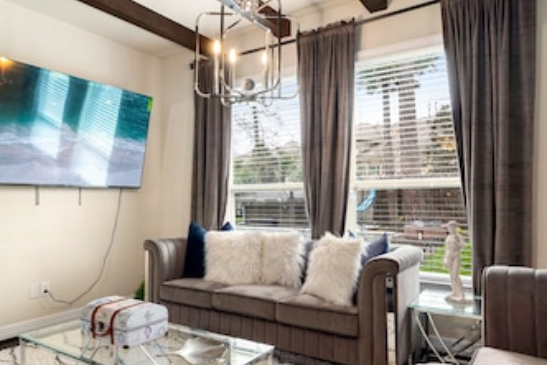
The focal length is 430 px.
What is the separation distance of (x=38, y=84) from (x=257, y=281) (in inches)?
86.6

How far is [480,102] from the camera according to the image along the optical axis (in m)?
2.83

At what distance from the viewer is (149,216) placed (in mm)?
4381

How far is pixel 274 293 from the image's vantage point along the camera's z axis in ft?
9.05

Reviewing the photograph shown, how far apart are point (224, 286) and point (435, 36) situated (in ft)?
7.47

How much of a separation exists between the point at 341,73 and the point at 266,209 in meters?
1.36

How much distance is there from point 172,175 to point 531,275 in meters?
3.29

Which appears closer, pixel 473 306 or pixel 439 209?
pixel 473 306

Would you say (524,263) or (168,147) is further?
(168,147)

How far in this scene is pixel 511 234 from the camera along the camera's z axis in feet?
8.78

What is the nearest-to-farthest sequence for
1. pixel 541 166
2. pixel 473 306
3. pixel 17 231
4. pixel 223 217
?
pixel 473 306 < pixel 541 166 < pixel 17 231 < pixel 223 217

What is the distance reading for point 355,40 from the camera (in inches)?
133

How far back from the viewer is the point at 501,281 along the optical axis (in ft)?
6.52

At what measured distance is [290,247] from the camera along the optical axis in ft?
10.1

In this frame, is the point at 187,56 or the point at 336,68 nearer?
the point at 336,68

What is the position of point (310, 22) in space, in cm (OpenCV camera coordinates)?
(29, -131, 365)

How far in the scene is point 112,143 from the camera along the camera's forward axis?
3.81 m

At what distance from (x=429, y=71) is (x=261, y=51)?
1.46 metres

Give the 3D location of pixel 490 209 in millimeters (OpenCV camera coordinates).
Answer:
(1332, 179, 2737)

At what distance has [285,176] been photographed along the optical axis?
150 inches

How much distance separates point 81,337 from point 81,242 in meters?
1.86

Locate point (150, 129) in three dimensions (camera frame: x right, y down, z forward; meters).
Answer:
(-1.27, -0.53, 4.38)

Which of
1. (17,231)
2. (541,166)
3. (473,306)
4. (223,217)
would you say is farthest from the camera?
(223,217)
